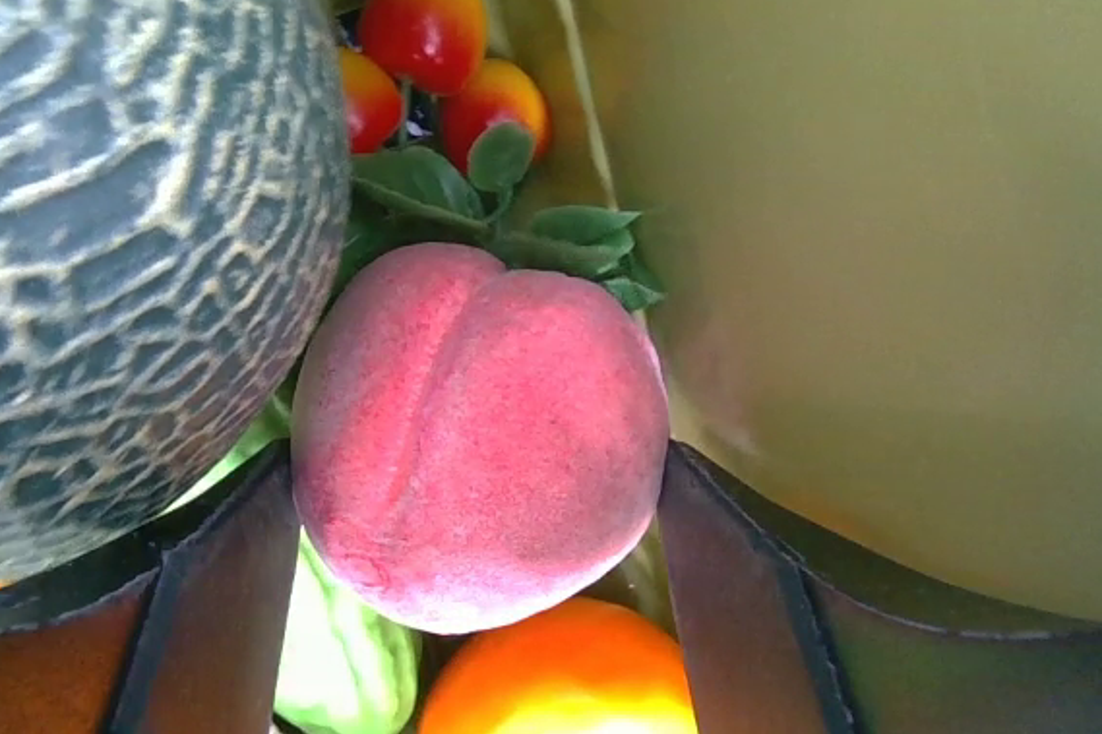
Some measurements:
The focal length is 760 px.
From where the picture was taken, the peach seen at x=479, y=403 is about 12 cm away.
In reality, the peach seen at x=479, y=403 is 6 cm wide.
